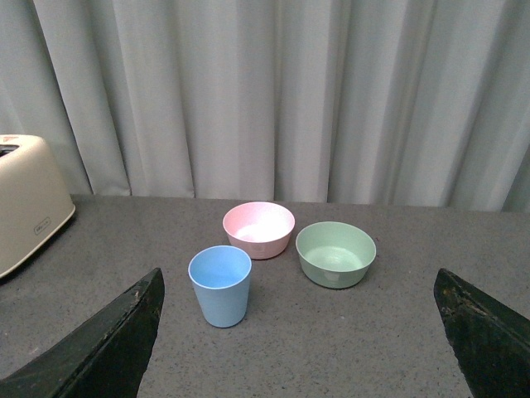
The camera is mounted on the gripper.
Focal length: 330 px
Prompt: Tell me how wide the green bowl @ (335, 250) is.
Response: The real width of the green bowl @ (335, 250) is roughly 0.115 metres.

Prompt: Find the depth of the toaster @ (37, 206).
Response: Judging by eye, the toaster @ (37, 206) is 0.543 metres from the camera.

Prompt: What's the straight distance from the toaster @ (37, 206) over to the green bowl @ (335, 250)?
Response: The distance of the toaster @ (37, 206) from the green bowl @ (335, 250) is about 0.501 metres.

